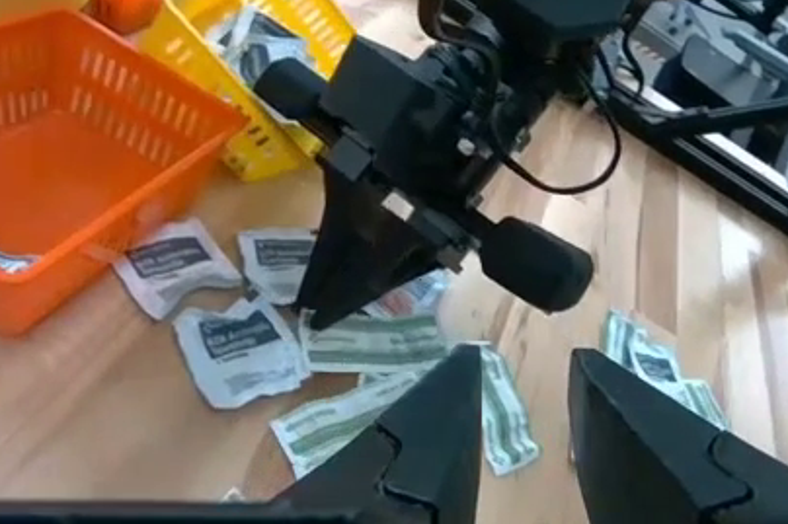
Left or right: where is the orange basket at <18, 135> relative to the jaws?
Left, judging by the image.
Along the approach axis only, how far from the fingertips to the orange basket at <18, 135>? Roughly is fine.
23 centimeters more.
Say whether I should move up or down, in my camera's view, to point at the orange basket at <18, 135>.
It has to go up to point at the orange basket at <18, 135>.
